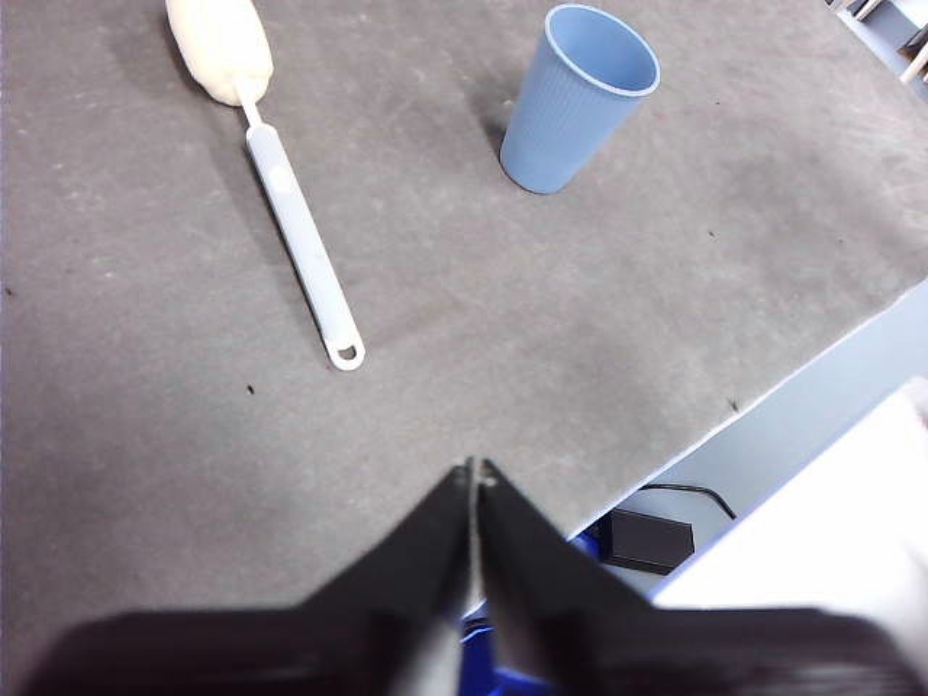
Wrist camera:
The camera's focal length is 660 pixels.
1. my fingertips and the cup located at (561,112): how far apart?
around 0.339 m
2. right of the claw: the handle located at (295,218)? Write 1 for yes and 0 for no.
0
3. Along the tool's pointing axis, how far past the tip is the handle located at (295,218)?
around 0.269 m
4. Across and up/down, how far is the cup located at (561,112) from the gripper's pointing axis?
right: 0.055 m / up: 0.066 m
